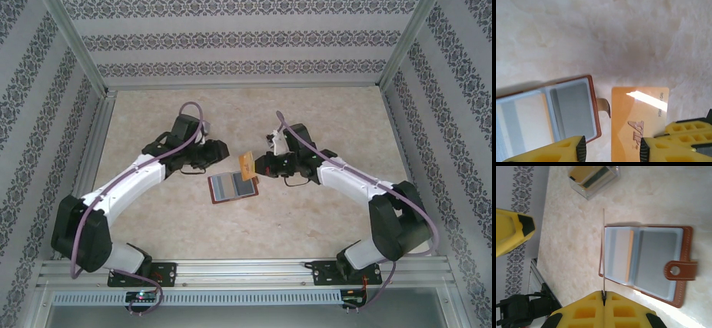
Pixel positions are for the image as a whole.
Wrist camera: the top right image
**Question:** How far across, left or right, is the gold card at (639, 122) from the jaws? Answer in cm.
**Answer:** For the gold card at (639, 122): 2.6 cm to the right.

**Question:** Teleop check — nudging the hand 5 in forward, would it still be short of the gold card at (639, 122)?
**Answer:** Nope.

